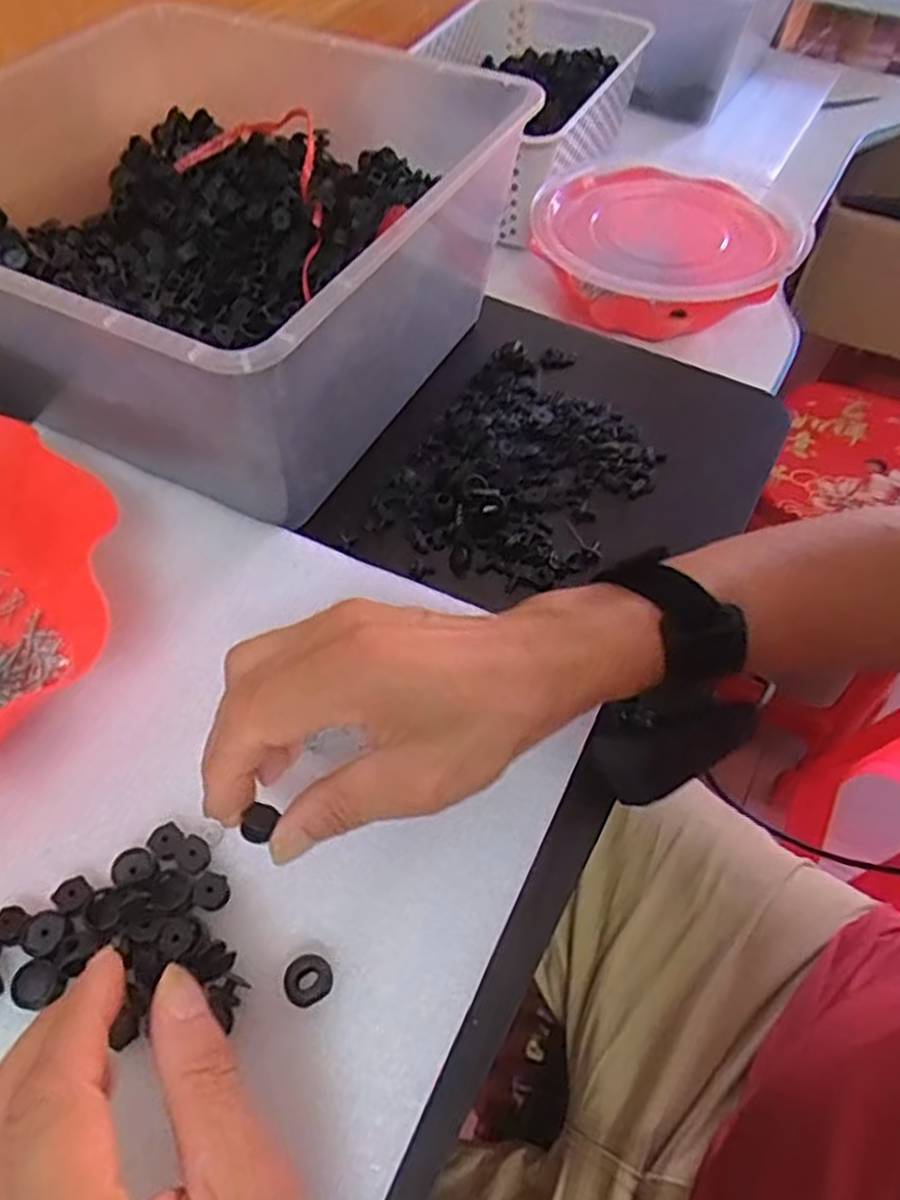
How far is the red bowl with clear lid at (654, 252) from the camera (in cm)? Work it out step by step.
Opposite edges: (530, 210), (798, 265)
Actual size ~ 24.9 cm
Size in the image = sqrt((798 - 530)**2 + (265 - 210)**2) = 274 px
Focal length ~ 770 px
Distance from the camera = focal length * actual size / size in the image = 770 * 24.9 / 274 = 70.0 cm
